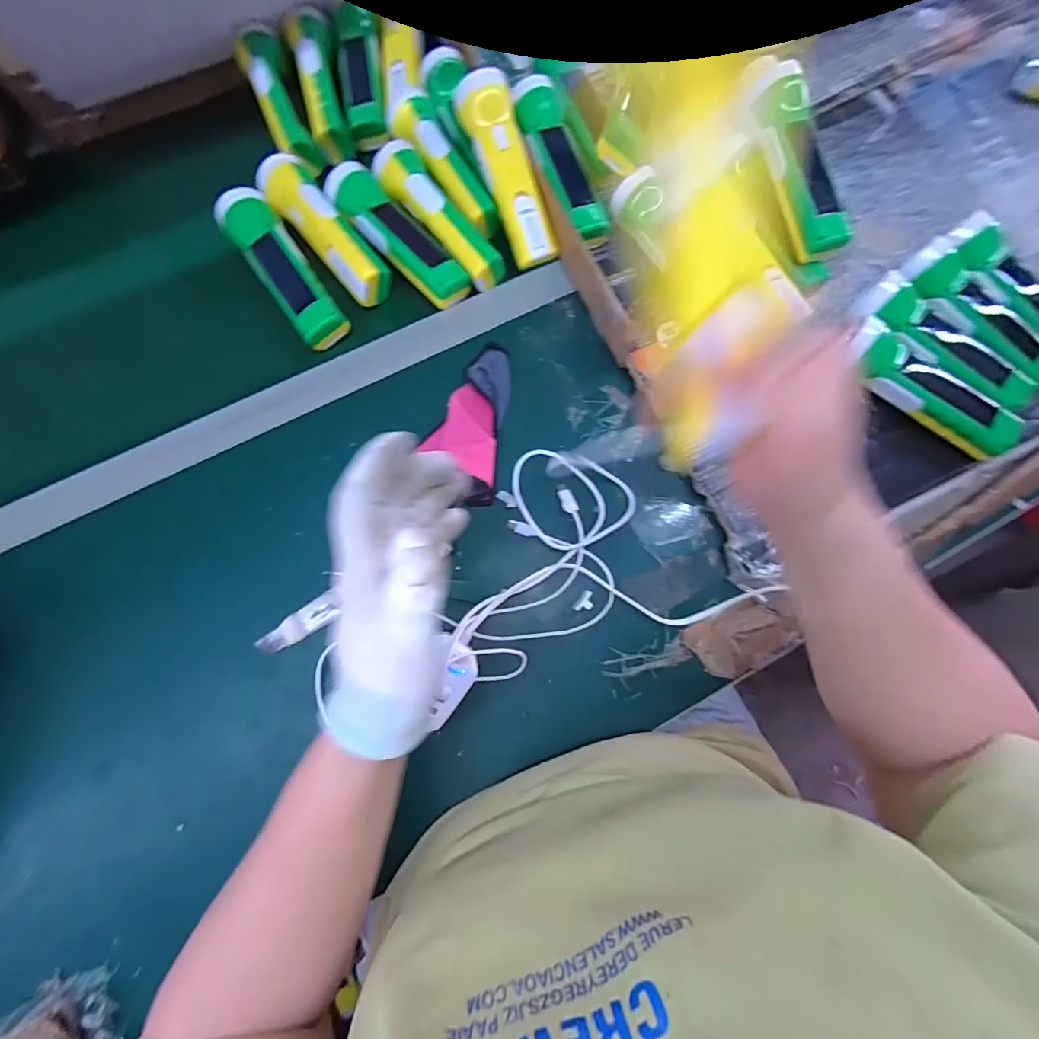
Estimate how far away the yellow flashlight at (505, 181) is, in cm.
46.1
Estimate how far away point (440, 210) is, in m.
0.46
